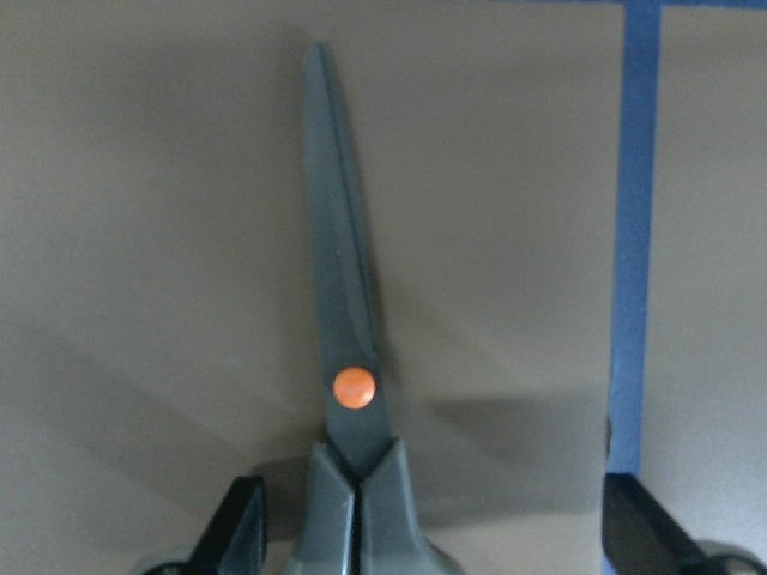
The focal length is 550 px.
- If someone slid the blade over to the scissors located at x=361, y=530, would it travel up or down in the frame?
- Down
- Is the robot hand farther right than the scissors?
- Yes
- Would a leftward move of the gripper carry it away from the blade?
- No
